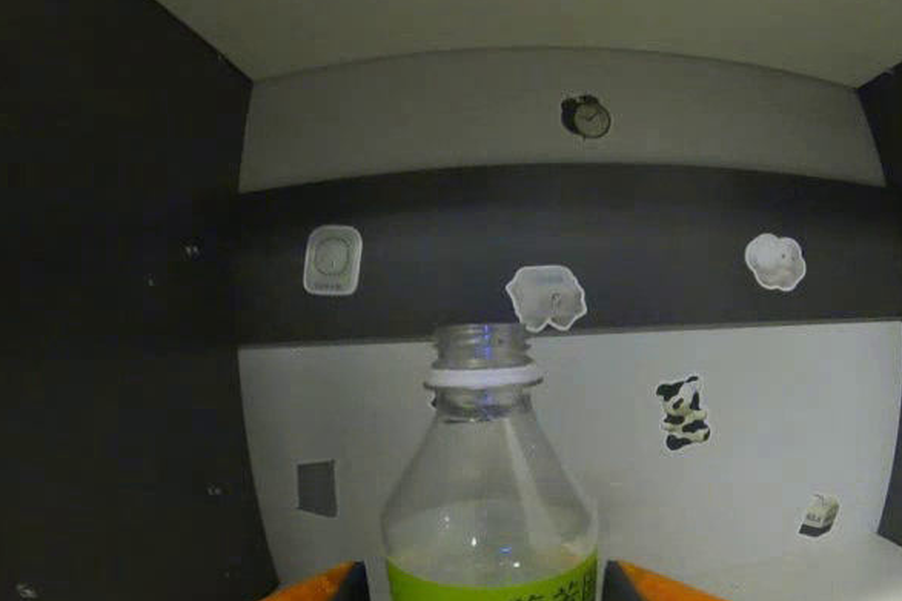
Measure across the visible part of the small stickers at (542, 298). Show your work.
Real size ≈ 4.2 cm
Opposite edges: (511, 300), (585, 296)
Size in pixels = √((585 − 511)² + (300 − 296)²) = 74 px
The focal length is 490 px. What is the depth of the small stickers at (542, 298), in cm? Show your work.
Distance = focal length × real size ÷ size in pixels = 490 × 4.2 ÷ 74 = 27.8 cm
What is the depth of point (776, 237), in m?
0.272
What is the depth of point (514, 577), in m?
0.105
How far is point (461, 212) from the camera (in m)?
0.272
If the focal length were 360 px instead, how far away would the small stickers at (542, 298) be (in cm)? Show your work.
Distance = focal length × real size ÷ size in pixels = 360 × 4.2 ÷ 74 = 20.4 cm
